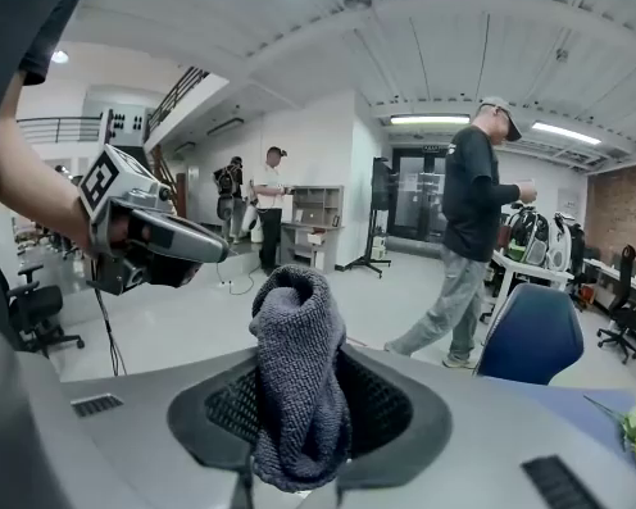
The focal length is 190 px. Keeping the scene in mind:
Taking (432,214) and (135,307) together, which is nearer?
(135,307)

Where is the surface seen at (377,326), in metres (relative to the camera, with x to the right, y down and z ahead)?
(0.573, 0.688, 1.775)

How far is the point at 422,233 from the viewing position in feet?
16.00

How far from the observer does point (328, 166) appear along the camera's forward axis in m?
2.95

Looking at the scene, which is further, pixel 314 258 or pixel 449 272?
pixel 314 258

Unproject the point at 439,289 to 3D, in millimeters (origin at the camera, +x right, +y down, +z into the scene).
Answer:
(1830, 525, 2674)

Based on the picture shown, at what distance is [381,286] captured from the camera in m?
2.71

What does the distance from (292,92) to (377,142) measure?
6.333 ft

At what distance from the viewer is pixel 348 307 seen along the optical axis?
83.15 inches

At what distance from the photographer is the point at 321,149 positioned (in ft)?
9.70

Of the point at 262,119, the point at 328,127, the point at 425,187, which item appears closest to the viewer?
the point at 328,127

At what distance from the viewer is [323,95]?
2.73 metres

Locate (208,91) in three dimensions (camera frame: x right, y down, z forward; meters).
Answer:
(-1.703, -2.563, 2.254)

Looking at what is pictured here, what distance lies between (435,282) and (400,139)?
3.53 m

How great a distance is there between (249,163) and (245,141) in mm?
561

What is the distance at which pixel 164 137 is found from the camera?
11.879ft

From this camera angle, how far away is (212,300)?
2.04 meters

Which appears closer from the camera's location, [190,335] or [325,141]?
[190,335]

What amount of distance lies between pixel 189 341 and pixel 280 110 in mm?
3996

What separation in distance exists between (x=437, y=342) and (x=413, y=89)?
11.416 feet

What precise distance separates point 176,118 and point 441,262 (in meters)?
6.74

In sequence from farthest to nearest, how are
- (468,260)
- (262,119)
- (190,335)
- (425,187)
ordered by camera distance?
(425,187), (262,119), (190,335), (468,260)

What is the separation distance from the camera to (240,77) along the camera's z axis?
6.218 ft
